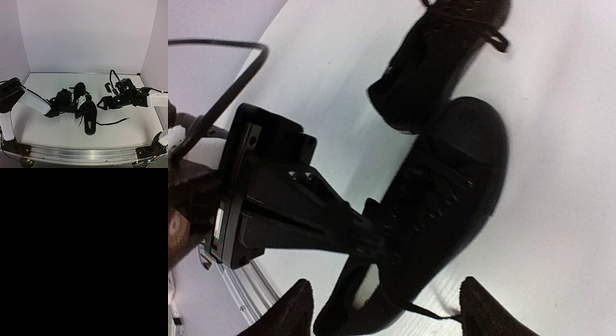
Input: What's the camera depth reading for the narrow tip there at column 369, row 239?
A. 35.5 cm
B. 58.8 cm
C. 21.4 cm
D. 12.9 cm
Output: D
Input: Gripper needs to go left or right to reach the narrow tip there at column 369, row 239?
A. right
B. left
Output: B
